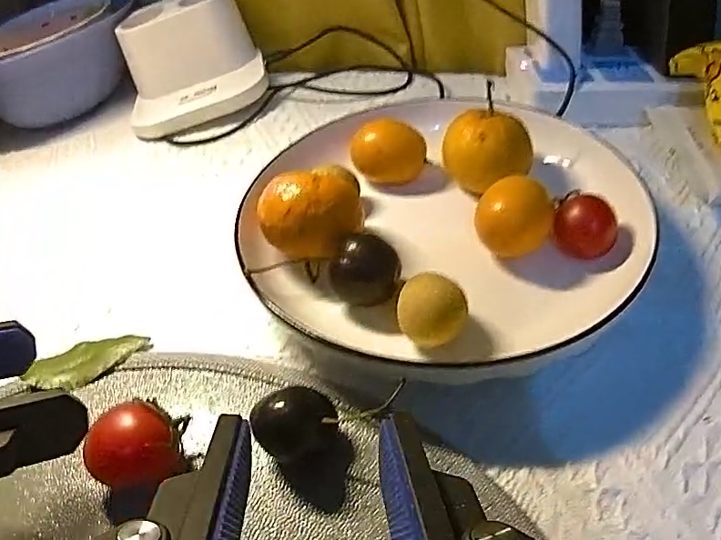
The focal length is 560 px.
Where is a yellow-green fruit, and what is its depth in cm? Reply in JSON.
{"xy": [430, 301], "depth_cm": 19.1}
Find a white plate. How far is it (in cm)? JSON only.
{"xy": [541, 305], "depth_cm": 20.6}
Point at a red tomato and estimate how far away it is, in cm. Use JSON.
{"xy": [131, 445], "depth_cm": 16.6}
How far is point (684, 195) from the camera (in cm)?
24.4
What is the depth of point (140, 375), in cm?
21.9
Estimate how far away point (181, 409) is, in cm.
20.3
